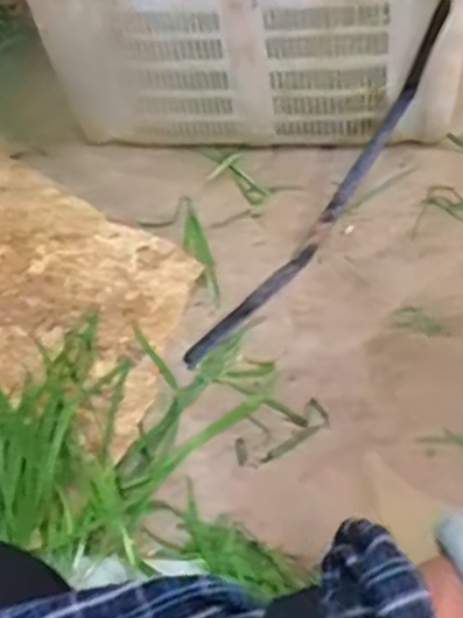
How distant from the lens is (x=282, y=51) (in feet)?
3.560

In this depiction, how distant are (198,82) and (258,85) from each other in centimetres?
8.3

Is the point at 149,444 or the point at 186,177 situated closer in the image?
the point at 149,444

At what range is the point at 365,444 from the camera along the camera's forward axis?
903mm

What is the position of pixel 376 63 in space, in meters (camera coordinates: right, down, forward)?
(0.193, -0.328, 1.080)

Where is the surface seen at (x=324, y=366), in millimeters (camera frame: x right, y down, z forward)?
(111, 69, 983)

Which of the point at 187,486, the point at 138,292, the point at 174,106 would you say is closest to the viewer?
the point at 187,486

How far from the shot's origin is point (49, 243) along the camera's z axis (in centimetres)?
106.7

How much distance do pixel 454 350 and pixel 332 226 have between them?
24.2cm

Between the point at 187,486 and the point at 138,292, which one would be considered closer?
the point at 187,486

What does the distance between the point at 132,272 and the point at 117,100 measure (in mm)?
270

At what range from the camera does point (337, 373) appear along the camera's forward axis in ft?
3.207

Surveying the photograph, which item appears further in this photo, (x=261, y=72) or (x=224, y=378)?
(x=261, y=72)

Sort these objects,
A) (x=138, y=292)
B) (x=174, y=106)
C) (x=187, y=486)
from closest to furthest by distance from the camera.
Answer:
(x=187, y=486)
(x=138, y=292)
(x=174, y=106)

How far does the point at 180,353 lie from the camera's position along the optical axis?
3.261ft

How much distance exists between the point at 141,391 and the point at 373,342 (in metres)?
0.286

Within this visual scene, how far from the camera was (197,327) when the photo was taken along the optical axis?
1.015 metres

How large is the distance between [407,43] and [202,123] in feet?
1.012

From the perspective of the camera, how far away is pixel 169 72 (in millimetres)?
1122

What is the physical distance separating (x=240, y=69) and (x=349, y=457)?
542mm

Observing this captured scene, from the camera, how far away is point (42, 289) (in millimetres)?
1043

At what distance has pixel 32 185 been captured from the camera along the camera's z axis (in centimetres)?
110.9

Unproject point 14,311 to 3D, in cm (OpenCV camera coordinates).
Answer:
(-26.8, 0.3, 103.2)
